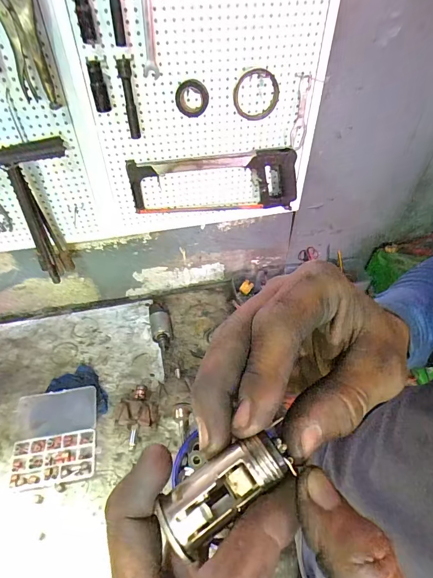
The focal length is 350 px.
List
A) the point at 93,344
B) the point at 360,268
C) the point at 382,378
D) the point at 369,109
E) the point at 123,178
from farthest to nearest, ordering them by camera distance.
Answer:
the point at 360,268 > the point at 93,344 > the point at 369,109 > the point at 123,178 > the point at 382,378

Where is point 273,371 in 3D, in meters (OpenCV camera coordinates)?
(0.023, 0.033, 0.142)

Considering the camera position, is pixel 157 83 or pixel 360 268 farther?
pixel 360 268

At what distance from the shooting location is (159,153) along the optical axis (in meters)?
0.772

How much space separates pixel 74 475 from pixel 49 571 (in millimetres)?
158

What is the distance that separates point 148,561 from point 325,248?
1.145 meters

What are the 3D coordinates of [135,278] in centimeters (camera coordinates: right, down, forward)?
(-25.3, -3.4, 109.7)

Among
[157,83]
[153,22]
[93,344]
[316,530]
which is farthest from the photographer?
[93,344]

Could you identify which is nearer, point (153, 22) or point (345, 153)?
point (153, 22)

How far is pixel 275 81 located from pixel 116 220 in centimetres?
47.4

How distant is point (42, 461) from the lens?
75.8 cm

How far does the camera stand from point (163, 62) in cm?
64.4

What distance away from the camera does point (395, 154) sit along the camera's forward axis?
101.4cm

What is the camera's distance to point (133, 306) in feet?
3.543

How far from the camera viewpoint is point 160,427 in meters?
0.816

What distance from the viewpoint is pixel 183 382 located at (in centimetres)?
78.3

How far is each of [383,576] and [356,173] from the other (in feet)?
3.485

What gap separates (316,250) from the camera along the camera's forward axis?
1163 millimetres

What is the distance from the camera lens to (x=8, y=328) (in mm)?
1009

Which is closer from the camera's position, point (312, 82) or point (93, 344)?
point (312, 82)

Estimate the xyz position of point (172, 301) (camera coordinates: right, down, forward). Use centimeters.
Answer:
(-13.5, 3.8, 107.2)

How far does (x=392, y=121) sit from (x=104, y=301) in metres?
0.961

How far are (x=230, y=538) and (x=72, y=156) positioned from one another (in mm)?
774
